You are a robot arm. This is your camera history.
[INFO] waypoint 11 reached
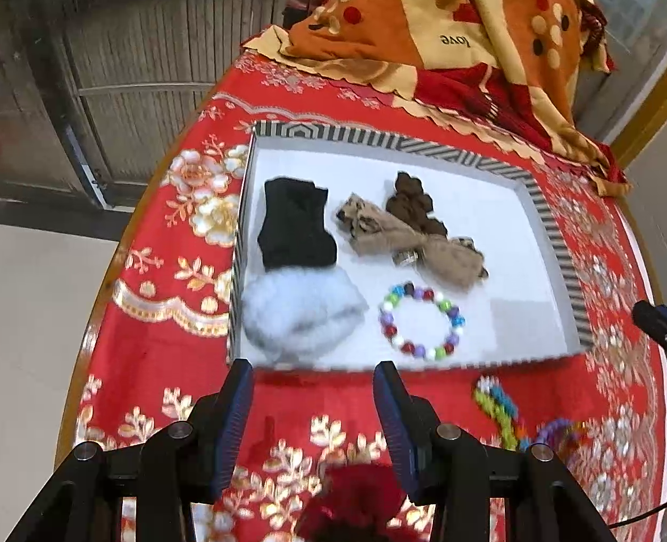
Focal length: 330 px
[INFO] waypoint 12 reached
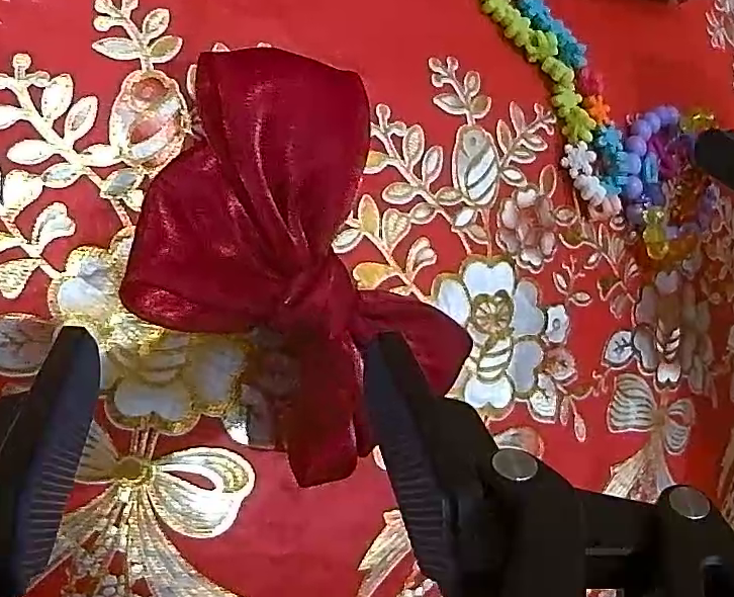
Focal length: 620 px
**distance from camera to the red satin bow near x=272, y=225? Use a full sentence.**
From the lens, the red satin bow near x=272, y=225 is about 13.8 centimeters away.

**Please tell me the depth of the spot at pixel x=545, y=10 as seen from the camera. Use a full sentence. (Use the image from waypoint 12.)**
The spot at pixel x=545, y=10 has a depth from the camera of 20.9 centimeters.

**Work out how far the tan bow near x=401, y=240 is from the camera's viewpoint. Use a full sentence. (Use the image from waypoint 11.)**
The camera's distance to the tan bow near x=401, y=240 comes out to 25.2 centimeters.

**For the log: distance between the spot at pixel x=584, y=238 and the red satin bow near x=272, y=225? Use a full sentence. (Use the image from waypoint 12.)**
Between the spot at pixel x=584, y=238 and the red satin bow near x=272, y=225, the distance is 13.0 centimeters.

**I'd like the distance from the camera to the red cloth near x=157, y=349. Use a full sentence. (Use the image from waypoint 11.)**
The range from the camera to the red cloth near x=157, y=349 is 20.1 centimeters.

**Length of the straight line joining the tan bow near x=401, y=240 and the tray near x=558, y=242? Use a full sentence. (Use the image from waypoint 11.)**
From the tan bow near x=401, y=240 to the tray near x=558, y=242 it is 20.4 centimeters.

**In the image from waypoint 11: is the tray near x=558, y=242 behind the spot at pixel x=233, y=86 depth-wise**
no

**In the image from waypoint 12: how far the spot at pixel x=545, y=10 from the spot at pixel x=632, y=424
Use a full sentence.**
The Euclidean distance from the spot at pixel x=545, y=10 to the spot at pixel x=632, y=424 measures 16.1 centimeters.

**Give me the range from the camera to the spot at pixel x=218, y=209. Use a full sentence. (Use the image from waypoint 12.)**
The camera sees the spot at pixel x=218, y=209 at a depth of 13.2 centimeters.

